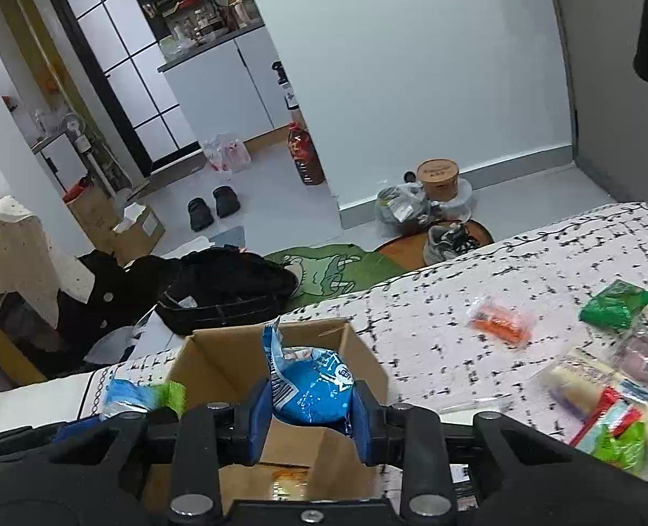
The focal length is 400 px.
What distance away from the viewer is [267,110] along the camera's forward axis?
7.694 feet

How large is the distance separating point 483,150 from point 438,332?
1.14 metres

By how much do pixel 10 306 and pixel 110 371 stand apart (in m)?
1.04

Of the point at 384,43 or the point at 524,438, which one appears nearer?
the point at 524,438

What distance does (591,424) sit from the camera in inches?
8.30

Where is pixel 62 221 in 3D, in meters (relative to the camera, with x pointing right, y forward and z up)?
(-1.137, 1.502, 0.197)

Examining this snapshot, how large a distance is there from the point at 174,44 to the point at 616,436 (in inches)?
108.26

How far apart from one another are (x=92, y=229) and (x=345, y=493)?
187.7cm

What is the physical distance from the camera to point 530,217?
116.3 cm

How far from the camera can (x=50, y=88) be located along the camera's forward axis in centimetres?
237.8

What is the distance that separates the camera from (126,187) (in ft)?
9.56

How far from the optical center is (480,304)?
36.5 centimetres

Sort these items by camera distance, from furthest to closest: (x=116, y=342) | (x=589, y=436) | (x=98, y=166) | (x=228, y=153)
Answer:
(x=98, y=166)
(x=228, y=153)
(x=116, y=342)
(x=589, y=436)

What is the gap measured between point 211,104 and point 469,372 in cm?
239.4

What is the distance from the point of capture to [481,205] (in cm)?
128.4

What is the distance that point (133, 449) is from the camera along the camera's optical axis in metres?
0.07

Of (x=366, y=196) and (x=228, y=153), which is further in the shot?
(x=228, y=153)

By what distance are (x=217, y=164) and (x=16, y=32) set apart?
2.09 metres

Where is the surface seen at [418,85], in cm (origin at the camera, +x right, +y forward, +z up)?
(29.9, 117.8, 56.7)

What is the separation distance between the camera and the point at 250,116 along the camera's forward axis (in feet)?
7.74

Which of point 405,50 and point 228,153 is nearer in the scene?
point 405,50

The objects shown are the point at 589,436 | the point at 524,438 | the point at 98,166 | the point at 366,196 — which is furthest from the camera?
the point at 98,166

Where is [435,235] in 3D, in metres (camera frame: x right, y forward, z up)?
(0.298, 1.061, 0.076)
